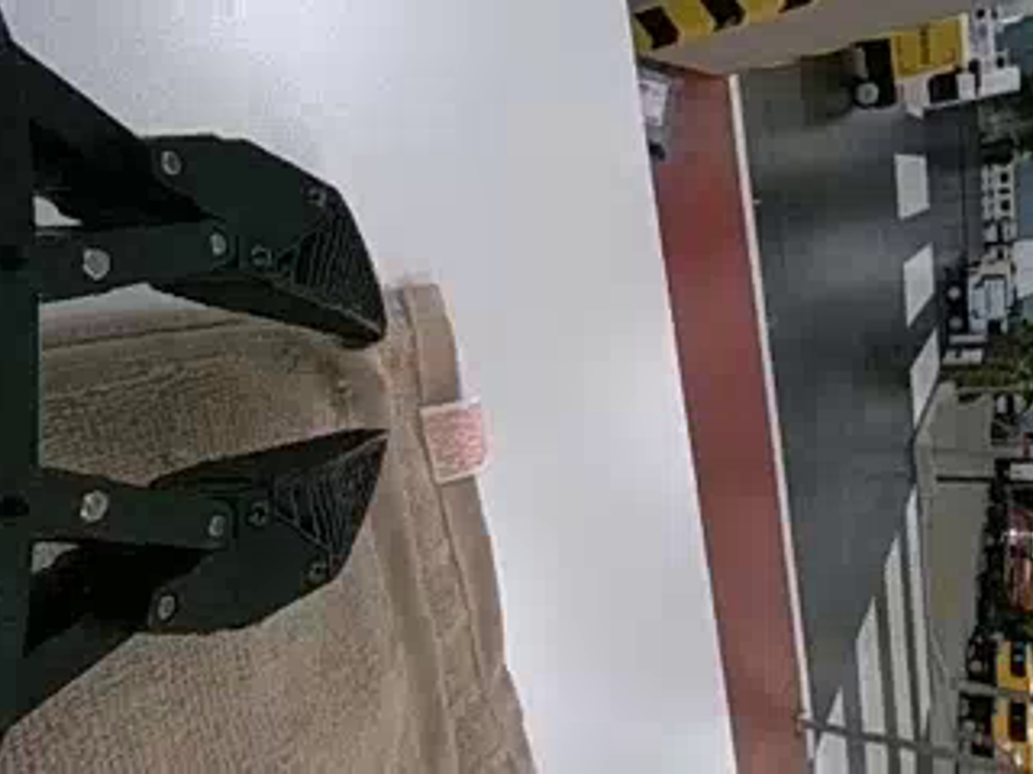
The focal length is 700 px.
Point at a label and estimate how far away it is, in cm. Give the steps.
Position in the image: (456, 440)
Opposite edges: (449, 403), (462, 480)
Size in the image = √((462 − 449)² + (480 − 403)²) = 78 px
Actual size ≈ 2.7 cm
Depth = focal length × actual size ÷ size in the image = 700 × 2.7 ÷ 78 = 24.2 cm
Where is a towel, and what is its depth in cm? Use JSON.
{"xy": [230, 691], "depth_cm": 18.3}
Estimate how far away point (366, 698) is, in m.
0.218
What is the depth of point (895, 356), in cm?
541.1
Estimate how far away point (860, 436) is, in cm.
435.7
